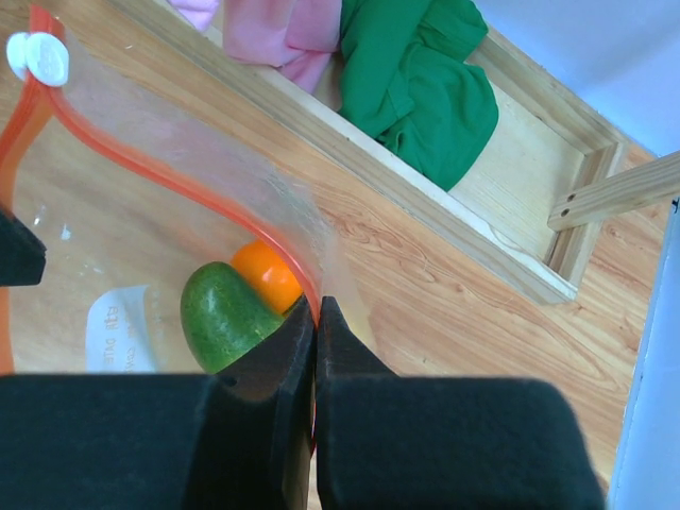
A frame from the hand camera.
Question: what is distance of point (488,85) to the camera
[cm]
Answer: 48.1 centimeters

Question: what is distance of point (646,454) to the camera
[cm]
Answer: 49.0 centimeters

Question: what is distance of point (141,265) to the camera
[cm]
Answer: 36.3 centimeters

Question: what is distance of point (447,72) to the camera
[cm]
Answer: 46.3 centimeters

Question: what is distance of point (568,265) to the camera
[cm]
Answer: 45.3 centimeters

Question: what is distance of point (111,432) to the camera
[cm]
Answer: 3.0 centimeters

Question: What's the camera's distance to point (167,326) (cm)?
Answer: 35.9 centimeters

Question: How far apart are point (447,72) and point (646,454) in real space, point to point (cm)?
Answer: 50.8 centimeters

